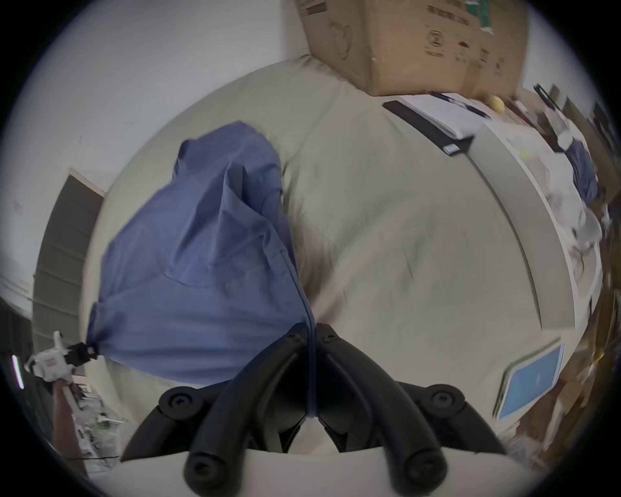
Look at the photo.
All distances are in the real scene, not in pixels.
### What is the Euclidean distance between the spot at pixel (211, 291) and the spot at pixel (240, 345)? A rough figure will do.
7 cm.

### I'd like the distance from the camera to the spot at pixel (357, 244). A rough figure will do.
18 cm.

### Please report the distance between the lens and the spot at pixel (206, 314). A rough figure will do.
19 cm.

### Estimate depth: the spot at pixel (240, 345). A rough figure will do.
18 cm.

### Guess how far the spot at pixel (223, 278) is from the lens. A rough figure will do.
20 cm.

